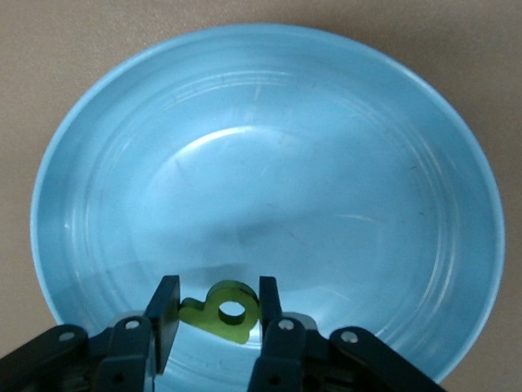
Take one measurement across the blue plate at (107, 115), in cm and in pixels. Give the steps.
Real size ≈ 18.2 cm
Opposite edges: (43, 160), (503, 223)
Size in pixels = √((503 − 43)² + (223 − 160)²) = 464 px
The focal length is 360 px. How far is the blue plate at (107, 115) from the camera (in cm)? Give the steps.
Distance from the camera = focal length × real size ÷ size in pixels = 360 × 18.2 ÷ 464 = 14.1 cm
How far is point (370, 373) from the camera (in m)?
0.09
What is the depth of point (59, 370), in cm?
10.1
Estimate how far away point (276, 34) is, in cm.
12.3
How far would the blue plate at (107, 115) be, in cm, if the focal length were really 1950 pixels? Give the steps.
Distance from the camera = focal length × real size ÷ size in pixels = 1950 × 18.2 ÷ 464 = 76.5 cm
